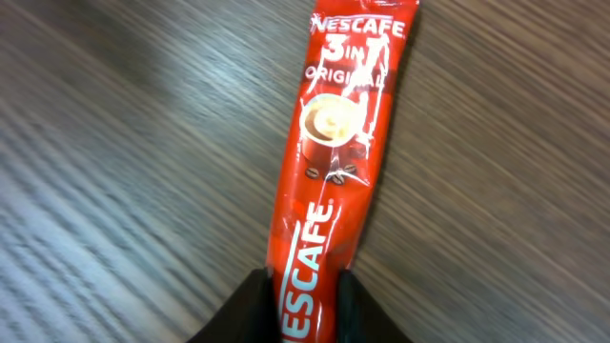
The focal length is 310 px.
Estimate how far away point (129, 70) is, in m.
0.111
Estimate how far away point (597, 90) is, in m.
0.105
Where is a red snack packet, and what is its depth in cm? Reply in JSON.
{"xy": [358, 31], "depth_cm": 9.4}
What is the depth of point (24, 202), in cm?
10.7
